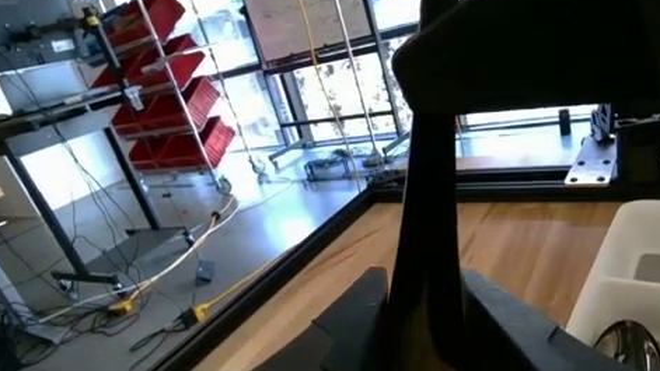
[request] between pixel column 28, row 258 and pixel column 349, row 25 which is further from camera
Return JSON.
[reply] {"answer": "pixel column 349, row 25"}
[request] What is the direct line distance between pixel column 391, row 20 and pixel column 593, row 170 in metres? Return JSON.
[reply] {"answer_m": 2.96}
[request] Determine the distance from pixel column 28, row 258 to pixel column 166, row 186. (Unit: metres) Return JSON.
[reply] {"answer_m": 1.31}
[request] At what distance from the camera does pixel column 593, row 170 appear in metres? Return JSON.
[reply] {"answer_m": 0.53}
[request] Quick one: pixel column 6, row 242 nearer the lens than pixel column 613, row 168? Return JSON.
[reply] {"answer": false}
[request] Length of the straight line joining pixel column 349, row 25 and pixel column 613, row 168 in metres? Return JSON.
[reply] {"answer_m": 3.05}
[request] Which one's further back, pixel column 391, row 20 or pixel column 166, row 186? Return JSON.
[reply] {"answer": "pixel column 166, row 186"}
